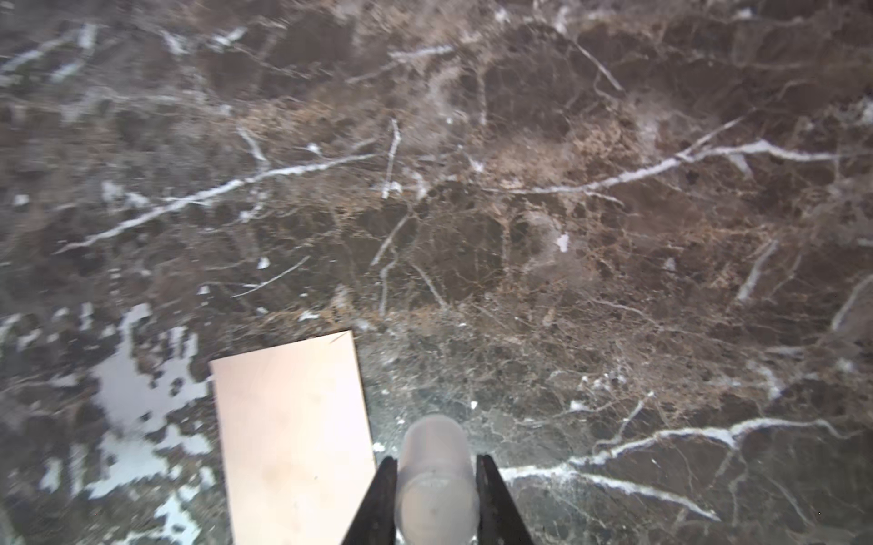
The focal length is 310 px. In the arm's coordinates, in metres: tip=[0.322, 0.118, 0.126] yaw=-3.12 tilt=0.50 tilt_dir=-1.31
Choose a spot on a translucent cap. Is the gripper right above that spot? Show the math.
Translucent cap: at (435, 476)
Going straight down, the gripper lands at: (430, 448)
Error right in the image ≈ 0.003 m
Error up in the image ≈ 0.000 m
Image right, in the arm's axes = (cos(yaw), sin(yaw)) = (cos(-3.12), sin(-3.12)) = (-1.000, -0.022)
Image up, in the arm's axes = (-sin(yaw), cos(yaw)) = (0.022, -1.000)
Move = error right * image right + error up * image up = 0.003 * (-1.000, -0.022) + 0.000 * (0.022, -1.000) = (-0.003, 0.000) m
New position = tip + move = (0.322, 0.118) + (-0.003, 0.000) = (0.319, 0.118) m
Length of the move = sqrt((-0.003)^2 + 0.000^2) = 0.003 m
Lined up (within 0.02 m)? 0.003 < 0.02, so yes
